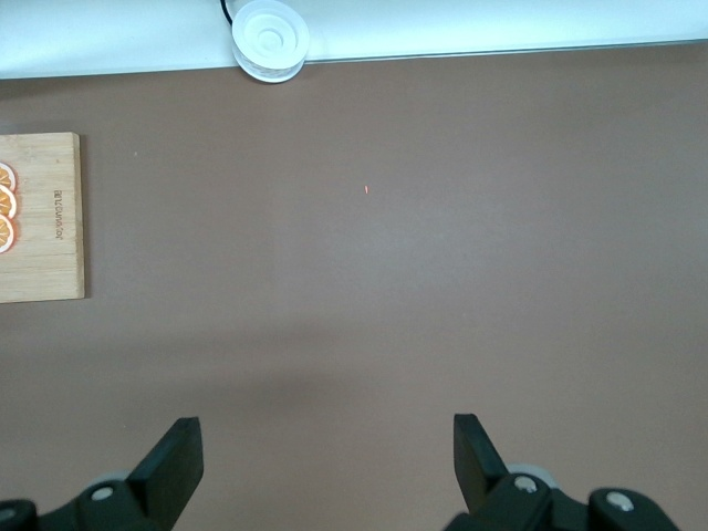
[INFO] depth to the spot at pixel (341, 25): 25 inches
[INFO] the spot at pixel (162, 111) z-depth: 24 inches
[INFO] 3D dist the spot at pixel (451, 451) to the spot at pixel (162, 111): 26 inches
[INFO] the spot at pixel (269, 267) distance to camera: 24 inches
[INFO] the spot at pixel (457, 283) depth estimate: 24 inches
[INFO] the spot at pixel (225, 162) distance from viewpoint: 24 inches
[INFO] depth at the spot at pixel (451, 451): 24 inches
[INFO] distance camera to the spot at pixel (259, 156): 24 inches
